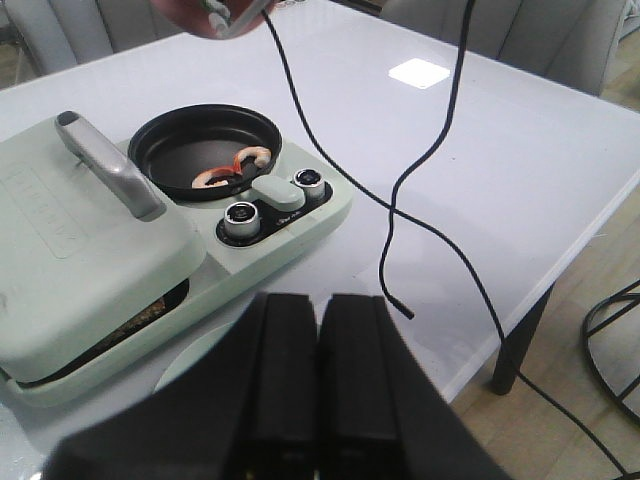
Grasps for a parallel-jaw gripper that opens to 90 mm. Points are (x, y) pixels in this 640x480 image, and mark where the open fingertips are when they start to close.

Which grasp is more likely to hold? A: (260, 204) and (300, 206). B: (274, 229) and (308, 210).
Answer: B

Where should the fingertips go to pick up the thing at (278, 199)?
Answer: [[239, 200], [321, 209]]

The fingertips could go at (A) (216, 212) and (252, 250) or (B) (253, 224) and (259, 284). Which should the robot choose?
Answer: A

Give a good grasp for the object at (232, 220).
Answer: [[221, 220], [260, 237]]

